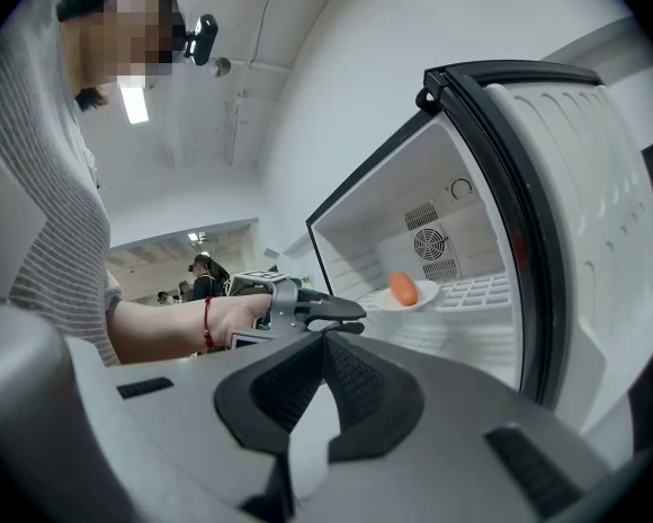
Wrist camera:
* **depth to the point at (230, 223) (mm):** 2163
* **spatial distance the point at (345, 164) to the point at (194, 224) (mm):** 2005
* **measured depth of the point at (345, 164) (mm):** 1031
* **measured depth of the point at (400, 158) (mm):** 214
